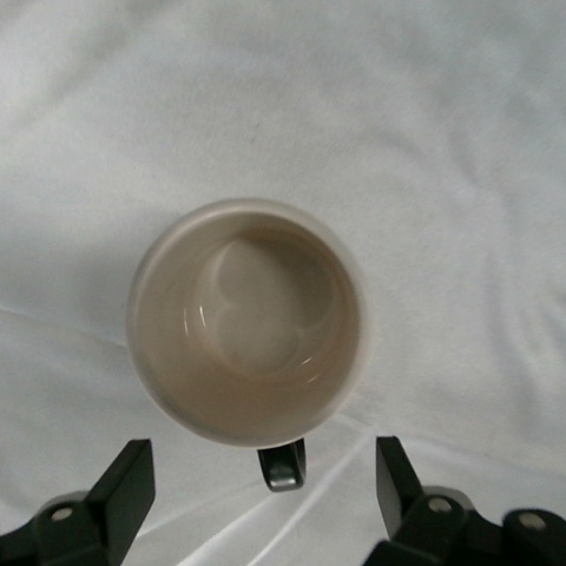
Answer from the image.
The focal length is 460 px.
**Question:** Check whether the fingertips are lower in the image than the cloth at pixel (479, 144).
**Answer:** Yes.

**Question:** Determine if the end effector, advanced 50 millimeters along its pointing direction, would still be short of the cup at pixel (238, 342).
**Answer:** Yes.

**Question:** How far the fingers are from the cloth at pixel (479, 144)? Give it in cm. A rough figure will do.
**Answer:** Roughly 21 centimeters.

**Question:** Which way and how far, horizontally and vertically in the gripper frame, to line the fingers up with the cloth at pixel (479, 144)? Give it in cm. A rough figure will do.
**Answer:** 12 centimeters right, then 13 centimeters up.

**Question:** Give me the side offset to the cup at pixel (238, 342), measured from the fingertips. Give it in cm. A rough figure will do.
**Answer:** 2 centimeters left.

